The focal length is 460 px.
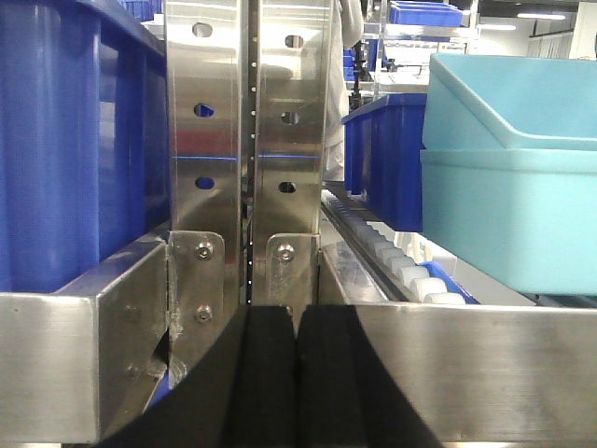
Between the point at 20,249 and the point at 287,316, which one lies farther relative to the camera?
the point at 20,249

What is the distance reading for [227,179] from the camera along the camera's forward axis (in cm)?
31.9

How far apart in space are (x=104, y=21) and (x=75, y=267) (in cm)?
13.6

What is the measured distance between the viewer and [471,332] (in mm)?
233

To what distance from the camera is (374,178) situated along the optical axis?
0.717 meters

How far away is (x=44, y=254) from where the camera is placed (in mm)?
236

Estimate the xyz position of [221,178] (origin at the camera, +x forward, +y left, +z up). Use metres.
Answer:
(0.318, 0.045, 0.017)

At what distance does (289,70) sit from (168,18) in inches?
3.24

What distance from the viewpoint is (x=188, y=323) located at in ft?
1.138

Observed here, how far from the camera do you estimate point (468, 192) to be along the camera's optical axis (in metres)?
0.418

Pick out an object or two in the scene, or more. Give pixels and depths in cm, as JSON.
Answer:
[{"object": "roller track", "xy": [393, 256], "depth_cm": 47.8}, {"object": "pale bins", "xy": [513, 187], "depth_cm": 33.8}]

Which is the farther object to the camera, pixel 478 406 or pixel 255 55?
pixel 255 55

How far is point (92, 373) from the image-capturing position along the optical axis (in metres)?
0.216

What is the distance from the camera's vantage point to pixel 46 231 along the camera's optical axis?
0.771 feet

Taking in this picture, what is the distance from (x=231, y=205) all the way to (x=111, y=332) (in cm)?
12.1

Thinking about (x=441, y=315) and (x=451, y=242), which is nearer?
(x=441, y=315)

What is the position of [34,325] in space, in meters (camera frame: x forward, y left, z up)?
(0.211, 0.114, -0.055)

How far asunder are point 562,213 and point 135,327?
29.6cm
